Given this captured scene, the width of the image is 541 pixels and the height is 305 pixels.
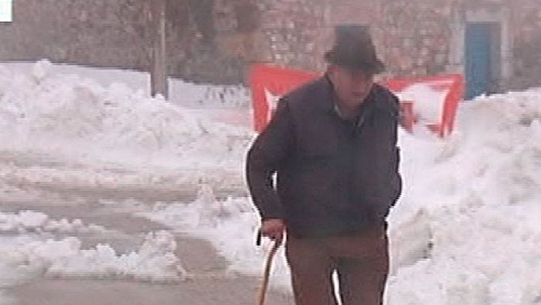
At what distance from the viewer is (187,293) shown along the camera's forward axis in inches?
346

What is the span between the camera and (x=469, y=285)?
25.1 feet

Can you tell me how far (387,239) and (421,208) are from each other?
4032 millimetres

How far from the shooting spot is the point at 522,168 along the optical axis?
1072 centimetres

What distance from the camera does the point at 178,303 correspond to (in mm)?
8455

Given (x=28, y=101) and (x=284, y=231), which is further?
(x=28, y=101)

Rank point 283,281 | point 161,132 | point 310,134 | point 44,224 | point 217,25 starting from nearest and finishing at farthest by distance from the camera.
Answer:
point 310,134, point 283,281, point 44,224, point 161,132, point 217,25

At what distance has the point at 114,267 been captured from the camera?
9.43 meters

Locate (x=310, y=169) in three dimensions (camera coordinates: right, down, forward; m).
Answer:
(0.16, 0.07, 5.27)

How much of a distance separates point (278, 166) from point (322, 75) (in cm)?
48

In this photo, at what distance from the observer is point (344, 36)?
17.2 feet

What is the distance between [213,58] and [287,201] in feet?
62.3

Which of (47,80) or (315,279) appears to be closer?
(315,279)

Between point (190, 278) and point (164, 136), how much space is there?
8393mm

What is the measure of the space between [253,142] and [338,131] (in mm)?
393

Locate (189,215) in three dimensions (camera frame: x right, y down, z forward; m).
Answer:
(-0.75, 0.59, 12.03)

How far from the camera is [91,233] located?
36.0 feet

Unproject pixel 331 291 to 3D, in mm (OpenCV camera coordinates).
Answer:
(257, 583, 5445)

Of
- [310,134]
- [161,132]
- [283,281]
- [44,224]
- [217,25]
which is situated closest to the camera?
[310,134]

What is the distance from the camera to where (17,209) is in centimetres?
1203

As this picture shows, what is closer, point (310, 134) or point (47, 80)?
point (310, 134)

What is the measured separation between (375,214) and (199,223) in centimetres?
645

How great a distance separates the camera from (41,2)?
2570 cm
